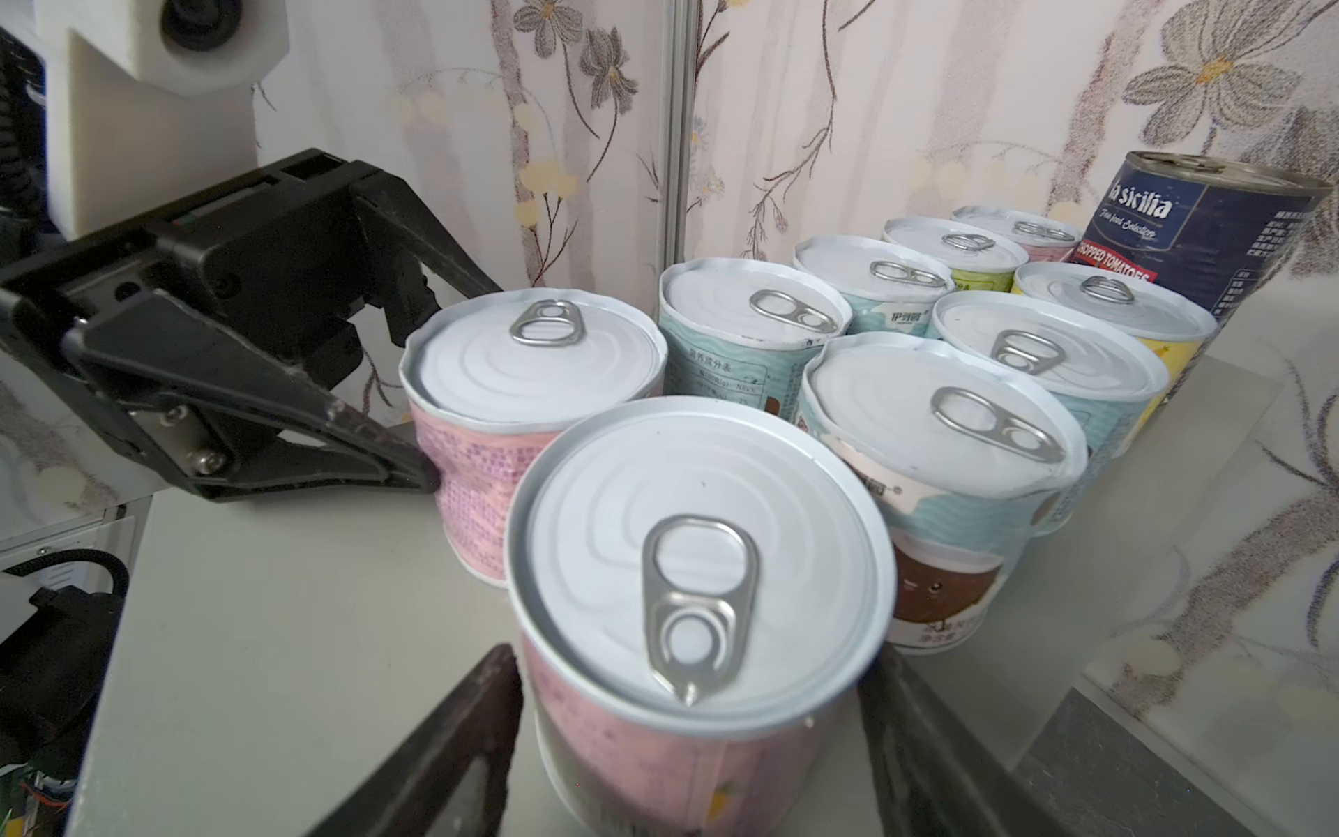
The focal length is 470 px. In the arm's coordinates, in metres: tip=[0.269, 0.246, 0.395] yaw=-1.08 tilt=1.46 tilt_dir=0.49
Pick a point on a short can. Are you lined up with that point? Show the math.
Short can: at (983, 259)
Where the gripper would land, going straight down: (682, 671)
Offset right in the image: about 0.153 m
Offset up in the image: about 0.190 m
Image right, in the arm's axes = (cos(yaw), sin(yaw)) = (cos(-1.08), sin(-1.08)) = (0.471, -0.882)
Image up, in the arm's axes = (-sin(yaw), cos(yaw)) = (0.882, 0.471)
Move = offset right * image right + offset up * image up = 0.153 * (0.471, -0.882) + 0.190 * (0.882, 0.471) = (0.240, -0.045) m
Target = tip + move = (0.269, 0.246) + (0.240, -0.045) = (0.509, 0.201) m
Length of the move = sqrt(0.240^2 + (-0.045)^2) = 0.244 m
Lined up (within 0.02 m)? 0.244 >= 0.02, so no
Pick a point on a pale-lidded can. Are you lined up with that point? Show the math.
Pale-lidded can: at (750, 315)
Where the gripper would land, going straight down: (682, 671)
Offset right in the image: about 0.022 m
Offset up in the image: about 0.109 m
Image right, in the arm's axes = (cos(yaw), sin(yaw)) = (cos(-1.08), sin(-1.08)) = (0.471, -0.882)
Image up, in the arm's axes = (-sin(yaw), cos(yaw)) = (0.882, 0.471)
Move = offset right * image right + offset up * image up = 0.022 * (0.471, -0.882) + 0.109 * (0.882, 0.471) = (0.106, 0.032) m
Target = tip + move = (0.269, 0.246) + (0.106, 0.032) = (0.375, 0.278) m
Length of the move = sqrt(0.106^2 + 0.032^2) = 0.111 m
Lined up (within 0.02 m)? 0.111 >= 0.02, so no
